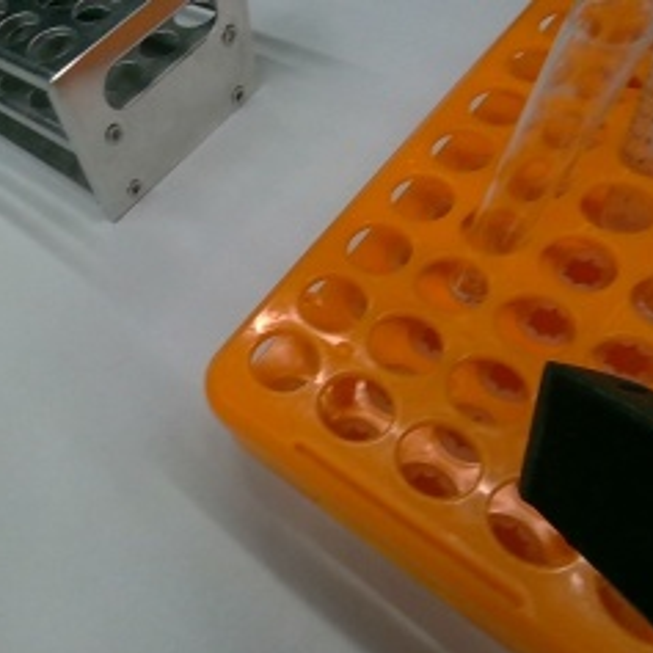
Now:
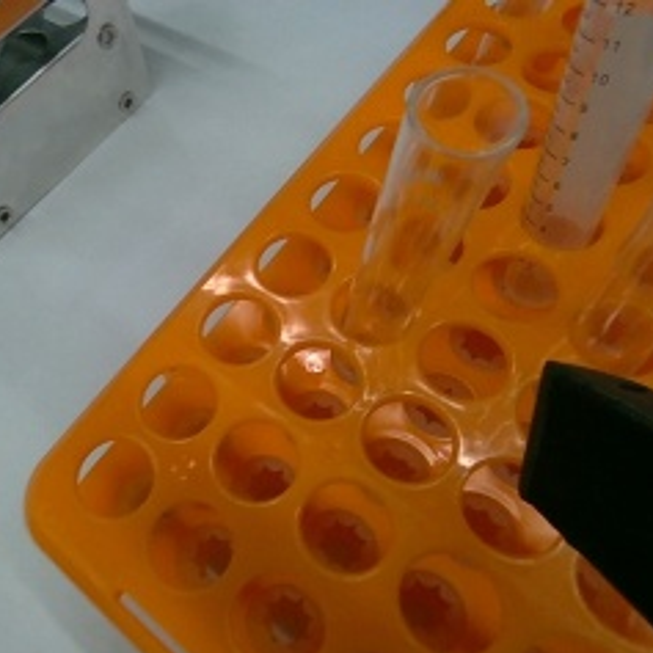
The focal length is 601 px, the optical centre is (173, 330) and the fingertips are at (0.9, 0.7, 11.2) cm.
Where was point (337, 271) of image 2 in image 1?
[460, 201]
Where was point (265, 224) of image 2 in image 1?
[393, 169]
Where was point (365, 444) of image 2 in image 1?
[498, 330]
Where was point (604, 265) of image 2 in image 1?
out of view
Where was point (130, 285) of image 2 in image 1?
[251, 244]
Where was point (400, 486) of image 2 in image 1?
[534, 357]
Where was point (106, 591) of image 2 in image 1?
[285, 443]
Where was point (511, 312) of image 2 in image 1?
[616, 229]
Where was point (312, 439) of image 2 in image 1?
[452, 326]
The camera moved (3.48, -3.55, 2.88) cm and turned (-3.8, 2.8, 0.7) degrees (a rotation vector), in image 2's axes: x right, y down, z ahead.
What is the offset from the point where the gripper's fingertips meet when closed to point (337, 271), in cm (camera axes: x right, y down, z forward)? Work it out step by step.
Match in image 1: (460, 201)
Lens distortion: small
With the camera's turn undone = (460, 201) rotated by (3.8, -2.8, -0.7) degrees = (427, 159)
Shift in y = 159 - 271 = -112 px
Pixels from centre = 159 - 330 = -171 px
Depth = (focal length * move down - pixels from centre * move ahead) / shift = (601 * (-3.55) - (-171) * 2.88) / (-112) = (-2133.55 - (-492.48)) / (-112) = -1641.07 / (-112) = 14.7 cm
Right of the camera = (x - centre x) * depth / focal length = (337 - 173) * 14.7 / 601 = 4.0 cm
Down from the camera = (y - centre y) * depth / focal length = (271 - 330) * 14.7 / 601 = -1.4 cm
From the fingertips = (right, down, depth) - fingertips = (4.0, -1.4, 14.7) - (0.9, 0.7, 11.2) = (3.1, -2.1, 3.5) cm
Would closing now pinch that exact spot? no
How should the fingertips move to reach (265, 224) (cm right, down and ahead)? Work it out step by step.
Match in image 1: (393, 169)
Lens distortion: small
With the camera's turn undone = (393, 169) rotated by (3.8, -2.8, -0.7) degrees = (362, 126)
Shift in y = 126 - 224 = -98 px
Pixels from centre = 126 - 330 = -204 px
Depth = (focal length * move down - pixels from centre * move ahead) / shift = (601 * (-3.55) - (-204) * 2.88) / (-98) = (-2133.55 - (-587.52)) / (-98) = -1546.03 / (-98) = 15.8 cm
Right of the camera = (x - centre x) * depth / focal length = (265 - 173) * 15.8 / 601 = 2.4 cm
Down from the camera = (y - centre y) * depth / focal length = (224 - 330) * 15.8 / 601 = -2.8 cm
From the fingertips = (right, down, depth) - fingertips = (2.4, -2.8, 15.8) - (0.9, 0.7, 11.2) = (1.5, -3.5, 4.6) cm
Would closing now pinch that exact spot? no
